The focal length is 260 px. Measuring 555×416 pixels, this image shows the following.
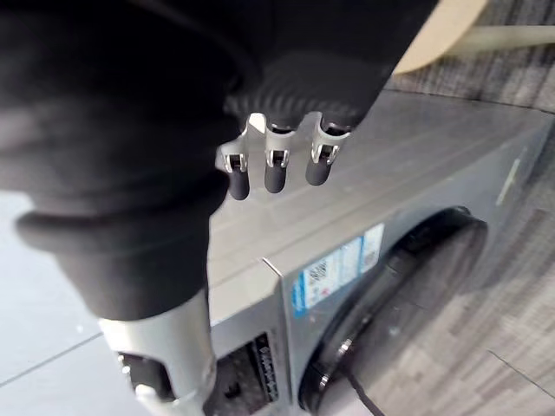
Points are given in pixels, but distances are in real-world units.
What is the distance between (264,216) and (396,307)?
0.234 meters

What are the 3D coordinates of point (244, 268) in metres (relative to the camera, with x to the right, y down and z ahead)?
(-0.027, 0.052, 0.284)

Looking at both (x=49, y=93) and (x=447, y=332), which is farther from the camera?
(x=447, y=332)

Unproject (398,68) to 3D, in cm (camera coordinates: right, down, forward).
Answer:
(14.2, -16.8, 28.5)

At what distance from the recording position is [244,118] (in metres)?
0.074

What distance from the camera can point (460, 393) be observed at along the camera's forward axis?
104.0cm

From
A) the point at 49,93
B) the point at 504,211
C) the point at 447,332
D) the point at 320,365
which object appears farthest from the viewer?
the point at 447,332

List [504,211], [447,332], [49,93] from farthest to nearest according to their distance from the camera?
[447,332] > [504,211] > [49,93]

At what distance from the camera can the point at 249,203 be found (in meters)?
0.370

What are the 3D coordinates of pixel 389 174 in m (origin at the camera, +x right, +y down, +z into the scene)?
(0.176, -0.067, 0.380)

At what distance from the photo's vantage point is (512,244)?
2.134 ft

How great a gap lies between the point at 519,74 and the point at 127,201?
2.438ft

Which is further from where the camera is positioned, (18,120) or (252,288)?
(252,288)

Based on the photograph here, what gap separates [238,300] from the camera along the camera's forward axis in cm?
25.5

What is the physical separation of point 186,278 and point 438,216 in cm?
42.8

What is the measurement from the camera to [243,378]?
286 mm

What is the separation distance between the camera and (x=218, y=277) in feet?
0.914

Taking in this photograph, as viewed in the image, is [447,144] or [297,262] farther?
[447,144]

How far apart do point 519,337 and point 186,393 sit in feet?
3.415

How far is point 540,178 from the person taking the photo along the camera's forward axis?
0.544 meters

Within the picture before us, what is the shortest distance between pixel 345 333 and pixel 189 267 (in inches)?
13.07

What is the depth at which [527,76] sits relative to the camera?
1.602ft

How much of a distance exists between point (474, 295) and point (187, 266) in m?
1.014
